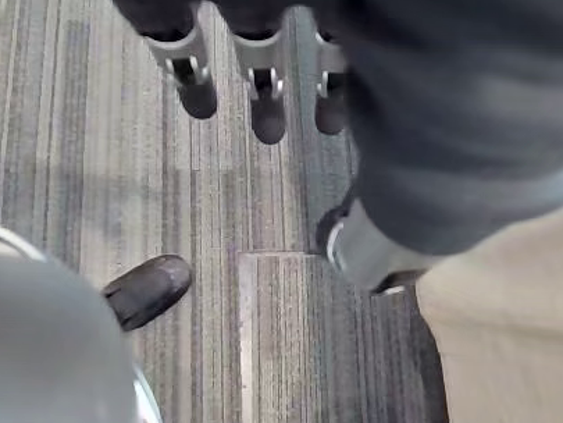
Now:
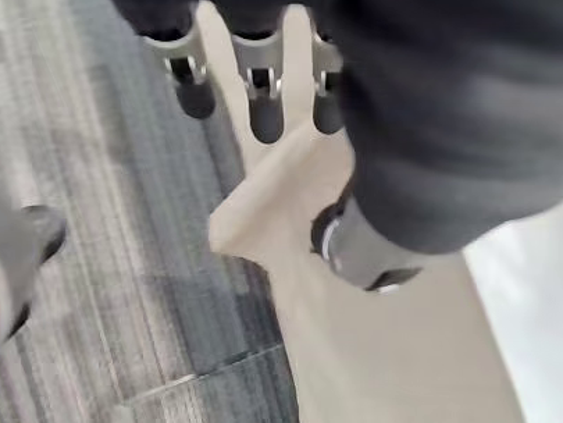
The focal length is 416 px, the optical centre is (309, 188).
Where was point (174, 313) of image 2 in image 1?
[303, 200]
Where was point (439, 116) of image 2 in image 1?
on the gripper
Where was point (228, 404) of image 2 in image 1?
[328, 289]
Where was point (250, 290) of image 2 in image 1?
hidden
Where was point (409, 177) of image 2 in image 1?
on the gripper
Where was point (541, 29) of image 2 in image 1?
on the gripper
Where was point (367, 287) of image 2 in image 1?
on the gripper
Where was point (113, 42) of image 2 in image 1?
out of view
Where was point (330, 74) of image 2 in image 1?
on the gripper
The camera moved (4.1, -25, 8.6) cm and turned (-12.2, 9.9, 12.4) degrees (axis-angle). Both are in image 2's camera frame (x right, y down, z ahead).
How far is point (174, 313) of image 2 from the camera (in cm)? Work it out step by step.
Same point in image 1: (303, 200)
Lens distortion: small
With the camera's turn undone = (303, 200) rotated by (12.2, -9.9, -12.4) degrees = (223, 119)
Parallax in y = 119 - 313 = -194 px
Pixels from centre = 119 - 188 = -69 px
Depth = (focal length * move down - pixels from centre * move ahead) / parallax = (416 * (-25) - (-69) * 8.6) / (-194) = (-10400 - (-593.4)) / (-194) = -9806.6 / (-194) = 50.5 cm
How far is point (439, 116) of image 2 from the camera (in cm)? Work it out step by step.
Same point in image 1: it moves with the camera, so can't triangulate
Estimated depth ≈ 6.2 cm
